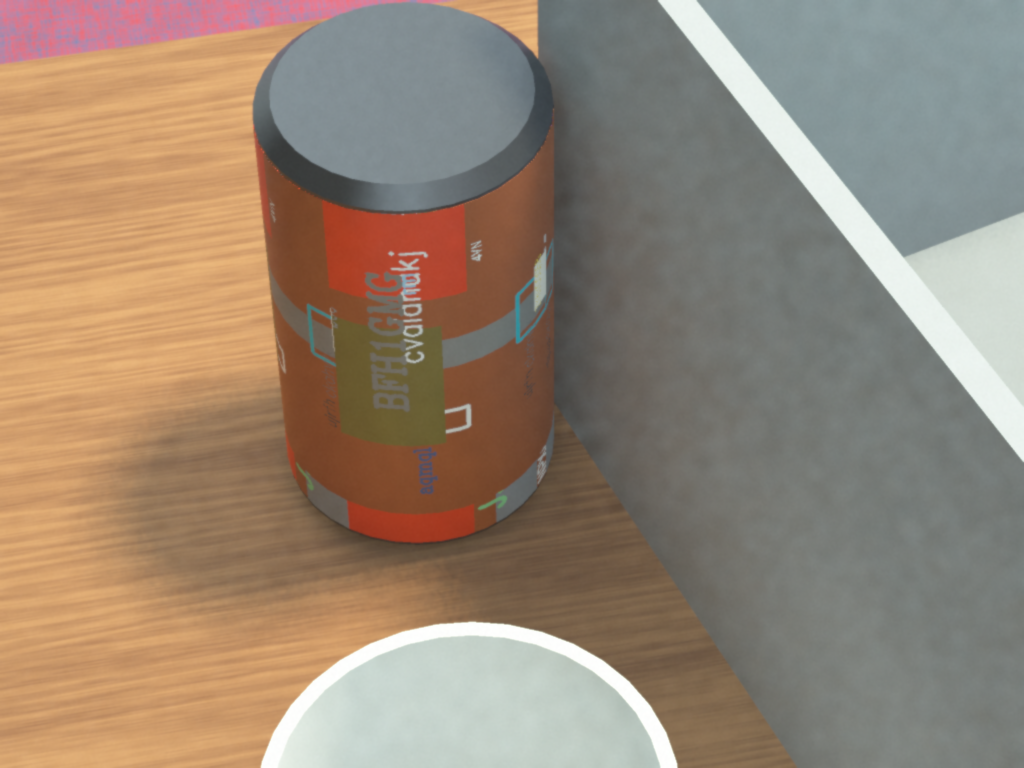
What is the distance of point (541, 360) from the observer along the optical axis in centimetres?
69.0

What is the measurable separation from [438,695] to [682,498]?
108 mm

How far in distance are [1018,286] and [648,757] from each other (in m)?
0.242

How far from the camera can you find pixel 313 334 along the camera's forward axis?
666mm

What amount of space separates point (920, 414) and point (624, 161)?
0.122m

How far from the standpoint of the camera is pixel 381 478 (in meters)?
0.694

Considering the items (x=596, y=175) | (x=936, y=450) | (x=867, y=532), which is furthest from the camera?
(x=596, y=175)

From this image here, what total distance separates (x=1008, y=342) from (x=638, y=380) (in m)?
0.122

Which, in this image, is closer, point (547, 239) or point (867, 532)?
point (867, 532)

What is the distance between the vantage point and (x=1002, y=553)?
0.531m

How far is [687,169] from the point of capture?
1.994 ft

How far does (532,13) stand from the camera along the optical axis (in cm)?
84.3

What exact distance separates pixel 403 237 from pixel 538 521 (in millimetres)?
114

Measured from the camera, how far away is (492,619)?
0.701m

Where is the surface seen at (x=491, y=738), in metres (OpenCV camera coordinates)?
(-0.004, 0.073, 0.608)

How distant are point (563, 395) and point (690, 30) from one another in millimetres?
170

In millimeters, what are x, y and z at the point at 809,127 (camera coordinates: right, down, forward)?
(72, -62, 719)

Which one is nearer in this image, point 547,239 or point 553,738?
point 553,738

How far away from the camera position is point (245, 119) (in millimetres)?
815

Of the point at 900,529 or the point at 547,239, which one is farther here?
the point at 547,239

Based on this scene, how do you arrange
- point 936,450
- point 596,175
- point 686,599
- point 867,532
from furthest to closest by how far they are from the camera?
point 686,599, point 596,175, point 867,532, point 936,450

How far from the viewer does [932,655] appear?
1.894 ft

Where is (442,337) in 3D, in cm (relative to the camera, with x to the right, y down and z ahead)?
(-1.5, -1.0, 65.7)
